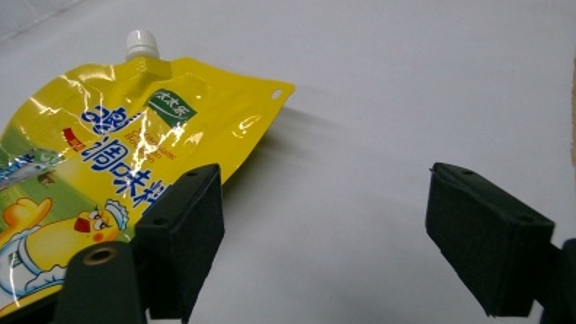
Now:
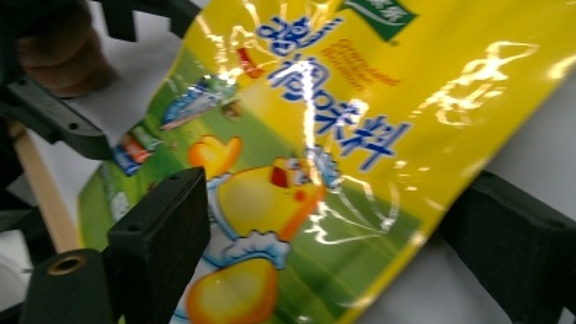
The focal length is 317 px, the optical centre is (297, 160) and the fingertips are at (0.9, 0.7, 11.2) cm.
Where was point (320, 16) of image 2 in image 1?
[132, 109]
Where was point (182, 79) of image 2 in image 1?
[7, 151]
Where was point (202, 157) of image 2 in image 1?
[16, 215]
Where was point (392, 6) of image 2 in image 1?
[180, 105]
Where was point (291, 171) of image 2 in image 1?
[93, 220]
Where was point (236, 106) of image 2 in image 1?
[51, 175]
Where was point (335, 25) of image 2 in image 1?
[136, 117]
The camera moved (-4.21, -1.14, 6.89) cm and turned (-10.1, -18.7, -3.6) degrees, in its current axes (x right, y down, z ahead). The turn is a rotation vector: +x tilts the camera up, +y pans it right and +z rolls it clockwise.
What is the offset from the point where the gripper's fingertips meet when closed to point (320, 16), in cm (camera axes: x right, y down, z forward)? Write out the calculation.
Match in image 1: (132, 109)
Lens distortion: small
With the camera's turn undone = (132, 109) rotated by (10.1, 18.7, 3.6) degrees = (249, 51)
Disparity in x = 249 - 320 = -71 px
Pixels from centre = 249 - 297 = -48 px
Depth = (focal length * move right - pixels from centre * move ahead) / disparity = (317 * (-4.21) - (-48) * 6.89) / (-71) = (-1334.57 - (-330.72)) / (-71) = -1003.85 / (-71) = 14.1 cm
Right of the camera = (x - centre x) * depth / focal length = (320 - 297) * 14.1 / 317 = 1.0 cm
Down from the camera = (y - centre y) * depth / focal length = (16 - 160) * 14.1 / 317 = -6.4 cm
Offset = (right, down, depth) - fingertips = (1.0, -6.4, 14.1) - (0.9, 0.7, 11.2) = (0.1, -7.1, 2.9) cm
If I closed now, would that point be between the fingertips? no
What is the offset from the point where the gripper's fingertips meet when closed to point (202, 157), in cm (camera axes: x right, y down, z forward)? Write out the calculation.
Match in image 1: (16, 215)
Lens distortion: small, but the parallax is too slight for a reliable depth
Estimated depth: about 13.0 cm
Right of the camera = (x - centre x) * depth / focal length = (202 - 297) * 13.0 / 317 = -3.9 cm
Down from the camera = (y - centre y) * depth / focal length = (157 - 160) * 13.0 / 317 = -0.1 cm
Offset = (right, down, depth) - fingertips = (-3.9, -0.1, 13.0) - (0.9, 0.7, 11.2) = (-4.8, -0.8, 1.8) cm
If I closed now, would that point be between the fingertips? no
